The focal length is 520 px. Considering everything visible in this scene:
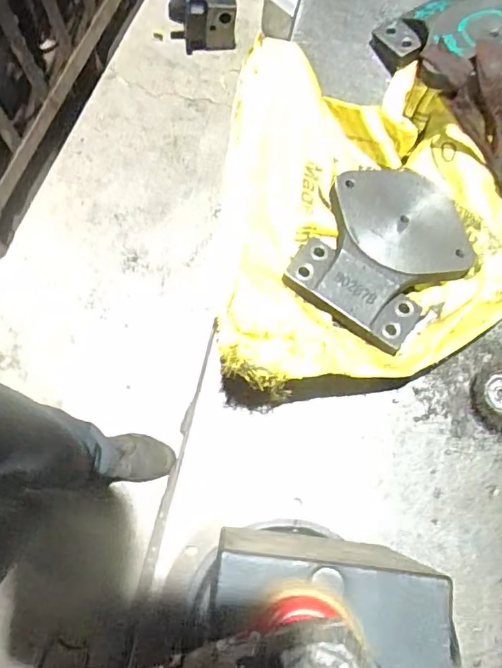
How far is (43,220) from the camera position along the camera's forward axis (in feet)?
4.42

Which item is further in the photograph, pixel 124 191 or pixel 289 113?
pixel 124 191

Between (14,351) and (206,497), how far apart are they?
0.94 meters

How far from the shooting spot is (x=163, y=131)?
1488 mm

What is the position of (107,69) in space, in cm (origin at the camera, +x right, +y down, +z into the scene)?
(-42.7, -78.5, 154.4)

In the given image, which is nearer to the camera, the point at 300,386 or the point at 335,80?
the point at 300,386

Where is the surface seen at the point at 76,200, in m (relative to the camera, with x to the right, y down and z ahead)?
(-0.457, -0.350, 1.364)

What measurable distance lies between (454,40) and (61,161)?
1181 millimetres

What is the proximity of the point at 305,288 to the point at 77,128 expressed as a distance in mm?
1173

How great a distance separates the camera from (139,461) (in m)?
1.16

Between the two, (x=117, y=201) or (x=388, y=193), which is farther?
(x=117, y=201)

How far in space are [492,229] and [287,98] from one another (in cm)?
27.5

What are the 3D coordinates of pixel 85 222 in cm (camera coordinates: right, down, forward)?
(-43.5, -29.2, 136.4)

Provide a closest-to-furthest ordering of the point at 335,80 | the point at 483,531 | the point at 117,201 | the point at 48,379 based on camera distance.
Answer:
the point at 483,531 → the point at 335,80 → the point at 48,379 → the point at 117,201

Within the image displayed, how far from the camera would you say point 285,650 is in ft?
0.79

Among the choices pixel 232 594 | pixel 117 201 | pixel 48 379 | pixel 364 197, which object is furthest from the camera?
pixel 117 201

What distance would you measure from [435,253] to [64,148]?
1.23m

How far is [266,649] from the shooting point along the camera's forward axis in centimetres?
24.0

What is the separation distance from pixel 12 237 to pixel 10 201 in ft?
0.34

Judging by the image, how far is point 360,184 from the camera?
1.907 feet

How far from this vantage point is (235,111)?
1.862ft

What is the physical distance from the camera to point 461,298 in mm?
566

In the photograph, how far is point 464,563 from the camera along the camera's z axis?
50.6cm
